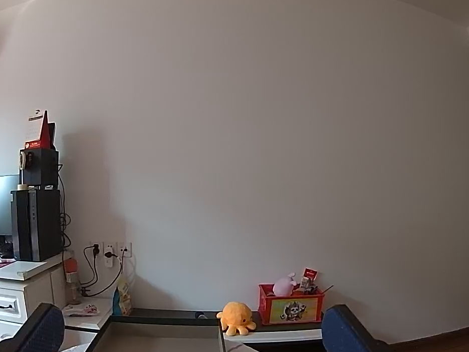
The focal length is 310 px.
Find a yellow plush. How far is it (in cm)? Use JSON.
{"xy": [237, 318], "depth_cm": 144.3}
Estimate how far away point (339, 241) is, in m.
1.690
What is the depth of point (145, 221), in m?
1.742
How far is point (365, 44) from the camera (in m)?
1.603
